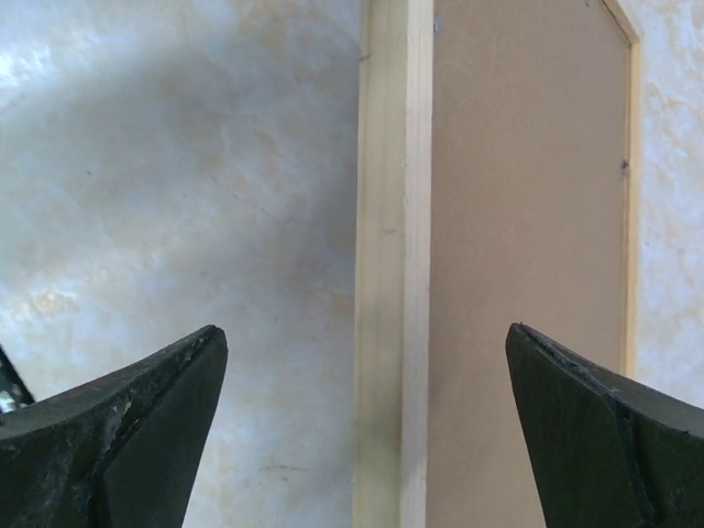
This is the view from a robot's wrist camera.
Determine whether point 129,185 is positioned at a distance of less than 20 cm from the camera. (yes/no)
no
Could you check if point 333,164 is closer to the camera than 10 cm? (yes/no)
no
Quick one: depth of point 146,337? (in centimeters) Number only.
28.2
Between point 89,317 and point 129,185, what's the distance? (in centimeters) Number only.
7.8
